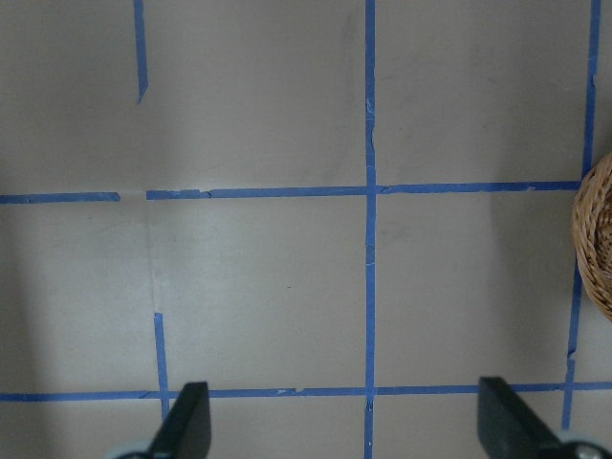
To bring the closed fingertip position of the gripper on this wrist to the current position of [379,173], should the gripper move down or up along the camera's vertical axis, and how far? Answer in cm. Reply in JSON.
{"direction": "up", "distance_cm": 11.8}

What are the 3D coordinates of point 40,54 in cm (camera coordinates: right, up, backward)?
(-28.9, 18.3, -46.8)

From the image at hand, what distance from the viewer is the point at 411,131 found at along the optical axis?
18.87 inches

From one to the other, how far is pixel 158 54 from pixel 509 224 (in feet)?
1.394

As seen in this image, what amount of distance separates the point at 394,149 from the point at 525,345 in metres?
0.277

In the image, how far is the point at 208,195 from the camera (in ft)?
1.611

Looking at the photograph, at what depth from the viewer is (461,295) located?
508 mm

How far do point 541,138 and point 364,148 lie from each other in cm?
19.3

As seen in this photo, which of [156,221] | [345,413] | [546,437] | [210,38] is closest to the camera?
[546,437]

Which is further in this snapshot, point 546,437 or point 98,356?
point 98,356

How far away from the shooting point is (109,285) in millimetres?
507

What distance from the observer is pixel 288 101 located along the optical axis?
47.5 cm

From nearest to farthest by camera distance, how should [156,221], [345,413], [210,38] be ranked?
1. [210,38]
2. [156,221]
3. [345,413]

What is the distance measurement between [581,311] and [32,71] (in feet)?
2.192

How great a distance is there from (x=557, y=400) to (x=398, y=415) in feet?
0.630

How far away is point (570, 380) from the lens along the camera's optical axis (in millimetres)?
523

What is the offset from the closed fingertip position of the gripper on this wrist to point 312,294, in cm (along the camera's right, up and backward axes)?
(-1.0, -1.8, -34.8)

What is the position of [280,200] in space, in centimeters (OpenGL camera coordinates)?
(-3.5, 2.9, -49.1)

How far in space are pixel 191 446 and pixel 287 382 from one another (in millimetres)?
420

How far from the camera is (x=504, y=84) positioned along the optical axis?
1.546 ft

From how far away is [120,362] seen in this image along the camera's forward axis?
522 millimetres

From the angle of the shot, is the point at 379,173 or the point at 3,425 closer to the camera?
the point at 379,173

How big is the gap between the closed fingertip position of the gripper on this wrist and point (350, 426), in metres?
0.417

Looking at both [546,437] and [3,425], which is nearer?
[546,437]

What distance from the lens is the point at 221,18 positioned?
18.18 inches

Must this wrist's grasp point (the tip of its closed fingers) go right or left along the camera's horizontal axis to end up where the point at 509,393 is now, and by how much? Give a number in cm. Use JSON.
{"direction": "right", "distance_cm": 4.8}

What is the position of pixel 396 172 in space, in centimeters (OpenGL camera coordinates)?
(9.3, 5.9, -48.6)
